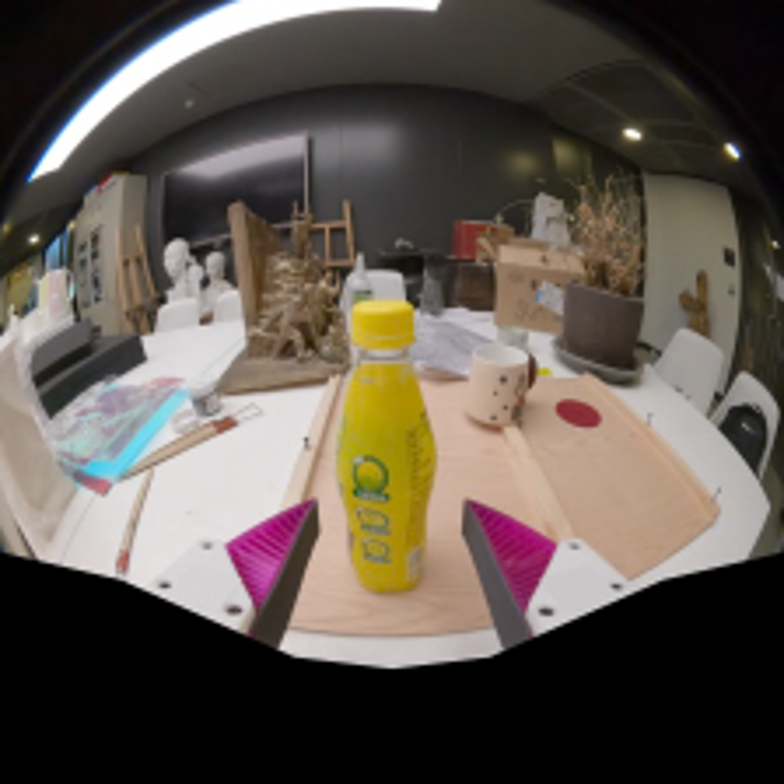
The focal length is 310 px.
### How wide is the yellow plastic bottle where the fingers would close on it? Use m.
roughly 0.049 metres

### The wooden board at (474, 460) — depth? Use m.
Its depth is about 0.378 metres.

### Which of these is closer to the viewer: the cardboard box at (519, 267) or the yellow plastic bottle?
Should be the yellow plastic bottle.

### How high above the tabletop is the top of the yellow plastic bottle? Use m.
Its top is 0.225 metres up.

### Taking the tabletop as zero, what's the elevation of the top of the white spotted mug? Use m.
Its top is 0.104 metres up.

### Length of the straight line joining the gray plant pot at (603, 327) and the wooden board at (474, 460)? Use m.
The distance is about 0.464 metres.

